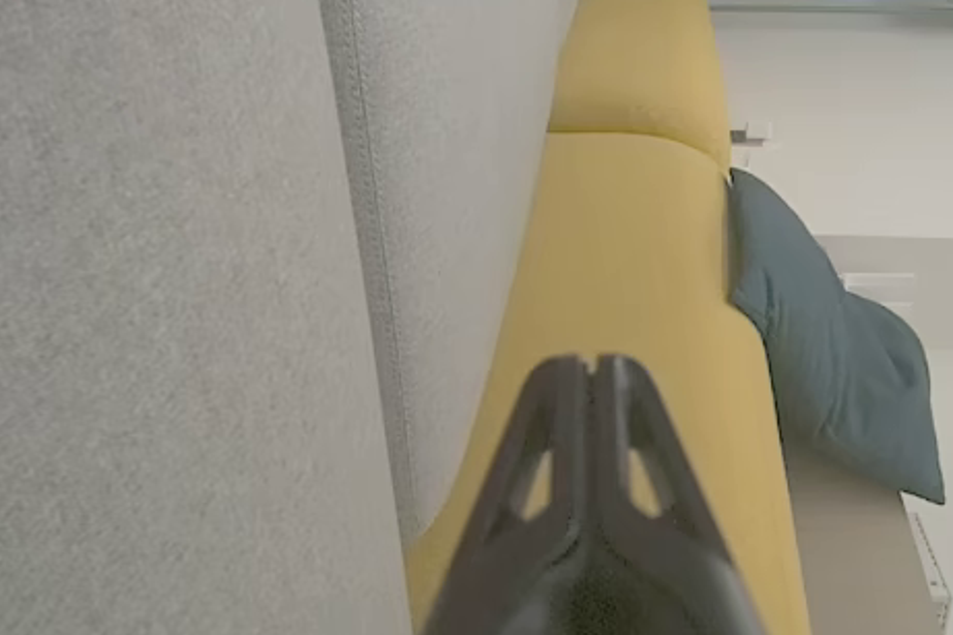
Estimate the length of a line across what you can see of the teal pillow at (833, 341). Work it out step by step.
Real size ≈ 45.8 cm
Endpoints: (778, 198), (890, 487)
Apparent size = sqrt((890 - 778)^2 + (487 - 198)^2) = 310 px
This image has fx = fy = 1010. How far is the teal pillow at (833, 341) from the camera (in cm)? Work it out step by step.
Distance from the camera = focal length * real size / apparent size = 1010 * 45.8 / 310 = 149.2 cm
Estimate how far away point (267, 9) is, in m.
0.33
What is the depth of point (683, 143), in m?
1.76
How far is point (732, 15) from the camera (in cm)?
348.9
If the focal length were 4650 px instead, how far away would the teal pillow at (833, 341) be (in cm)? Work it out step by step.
Distance from the camera = focal length * real size / apparent size = 4650 * 45.8 / 310 = 687.0 cm
